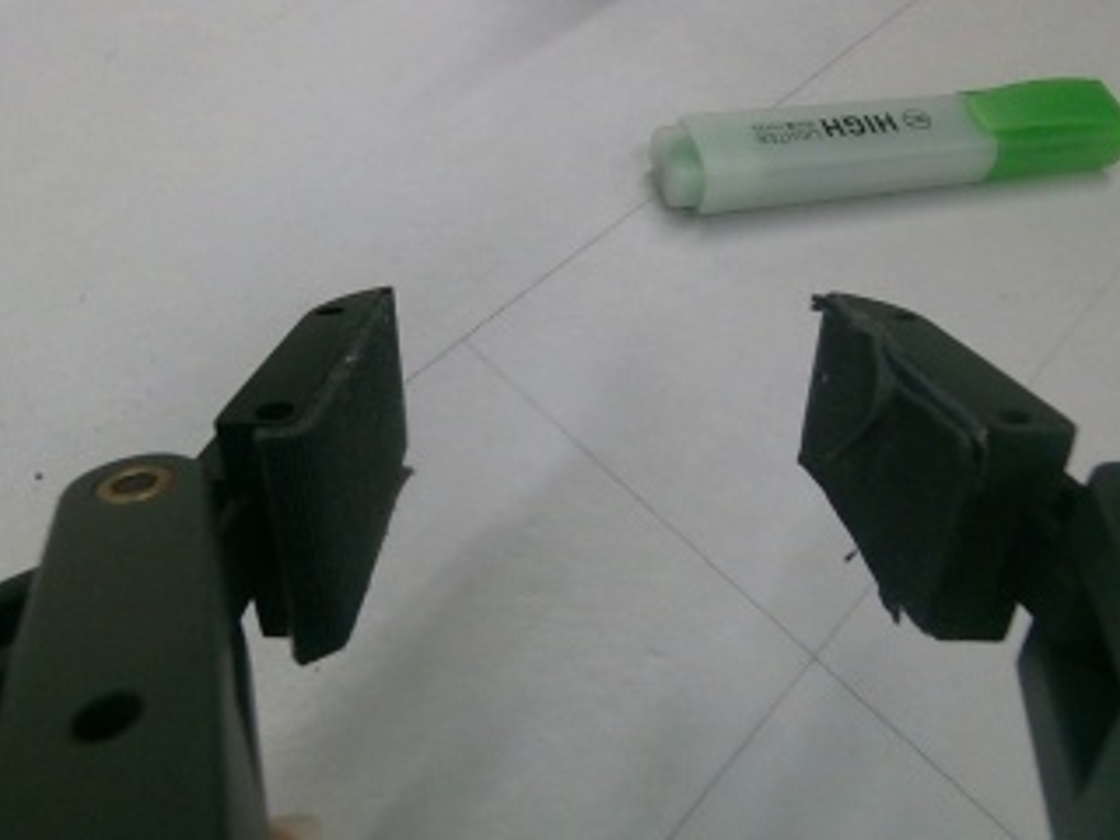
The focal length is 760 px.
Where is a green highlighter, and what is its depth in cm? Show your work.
Position in the image: (894, 145)
Edge pixels: (888, 98), (898, 195)
Span in the image = sqrt((898 - 888)**2 + (195 - 98)**2) = 98 px
True span ~ 2.4 cm
Depth = focal length * true span / span in the image = 760 * 2.4 / 98 = 18.6 cm
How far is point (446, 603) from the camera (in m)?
0.135
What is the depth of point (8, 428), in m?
0.146
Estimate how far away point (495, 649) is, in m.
0.131
